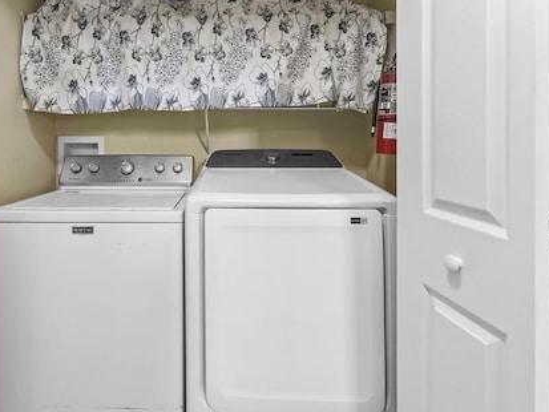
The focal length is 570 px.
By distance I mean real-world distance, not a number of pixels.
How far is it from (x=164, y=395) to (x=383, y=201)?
959 millimetres

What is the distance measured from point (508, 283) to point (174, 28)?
6.46 ft

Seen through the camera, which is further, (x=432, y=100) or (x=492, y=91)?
(x=432, y=100)

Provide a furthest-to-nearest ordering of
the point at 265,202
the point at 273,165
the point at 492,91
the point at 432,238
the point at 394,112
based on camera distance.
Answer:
1. the point at 273,165
2. the point at 394,112
3. the point at 265,202
4. the point at 432,238
5. the point at 492,91

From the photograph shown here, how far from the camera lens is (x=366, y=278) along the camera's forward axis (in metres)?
1.78

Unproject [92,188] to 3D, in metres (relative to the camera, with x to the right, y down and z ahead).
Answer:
(-0.84, -0.08, 2.55)

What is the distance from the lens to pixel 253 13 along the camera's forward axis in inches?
100

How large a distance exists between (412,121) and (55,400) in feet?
4.69

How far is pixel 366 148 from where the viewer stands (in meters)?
2.84

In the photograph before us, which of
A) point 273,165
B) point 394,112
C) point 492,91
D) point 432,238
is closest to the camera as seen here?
point 492,91

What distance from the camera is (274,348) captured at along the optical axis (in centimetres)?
177

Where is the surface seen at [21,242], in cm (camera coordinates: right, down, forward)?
(-84, 12, 181)

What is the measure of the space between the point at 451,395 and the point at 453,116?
58cm

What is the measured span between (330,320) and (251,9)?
4.83ft

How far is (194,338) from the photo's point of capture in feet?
5.86

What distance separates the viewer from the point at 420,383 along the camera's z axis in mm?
1378

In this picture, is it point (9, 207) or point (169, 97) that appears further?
point (169, 97)

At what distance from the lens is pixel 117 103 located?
2.52 meters

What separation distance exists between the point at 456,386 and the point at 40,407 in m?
1.36

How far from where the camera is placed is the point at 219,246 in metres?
1.76

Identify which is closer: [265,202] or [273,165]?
[265,202]

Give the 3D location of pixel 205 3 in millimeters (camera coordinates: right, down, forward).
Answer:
(-310, -901, 2545)

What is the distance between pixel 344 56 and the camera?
8.36 ft
